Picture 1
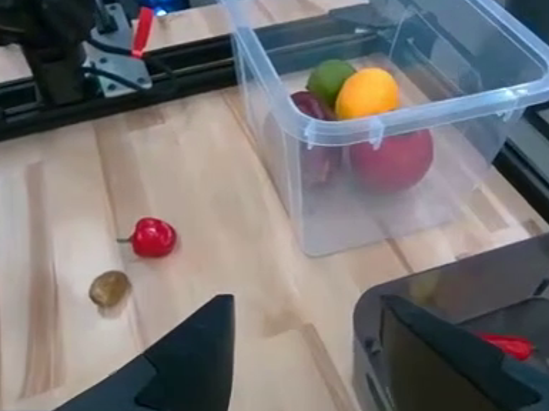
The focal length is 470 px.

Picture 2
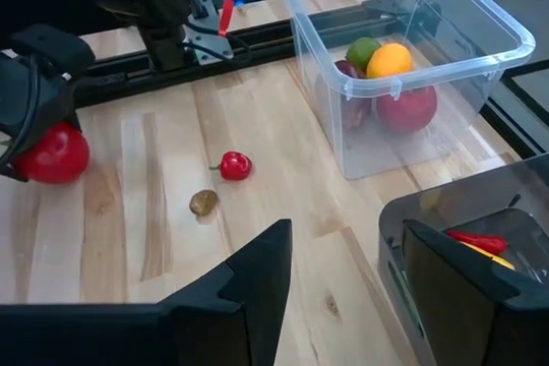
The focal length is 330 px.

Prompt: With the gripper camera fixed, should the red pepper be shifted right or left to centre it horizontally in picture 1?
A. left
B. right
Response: B

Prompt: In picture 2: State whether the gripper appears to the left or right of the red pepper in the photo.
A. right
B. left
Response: B

